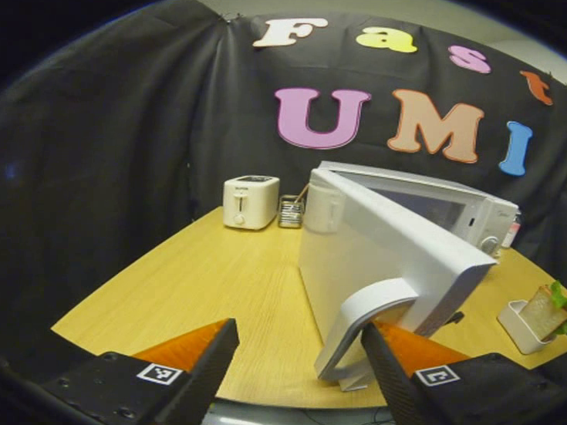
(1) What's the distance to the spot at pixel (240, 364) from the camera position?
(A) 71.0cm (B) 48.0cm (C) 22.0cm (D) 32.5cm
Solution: (C) 22.0cm
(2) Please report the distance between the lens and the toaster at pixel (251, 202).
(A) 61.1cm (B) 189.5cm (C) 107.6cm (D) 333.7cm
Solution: (A) 61.1cm
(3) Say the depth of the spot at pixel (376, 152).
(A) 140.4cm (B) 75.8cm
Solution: (B) 75.8cm
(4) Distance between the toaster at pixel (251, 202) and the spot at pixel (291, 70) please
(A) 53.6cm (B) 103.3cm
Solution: (A) 53.6cm
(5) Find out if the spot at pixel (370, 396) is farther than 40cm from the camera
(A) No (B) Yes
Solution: (A) No
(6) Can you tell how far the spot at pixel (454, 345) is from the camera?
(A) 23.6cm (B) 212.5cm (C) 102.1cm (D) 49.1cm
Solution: (A) 23.6cm
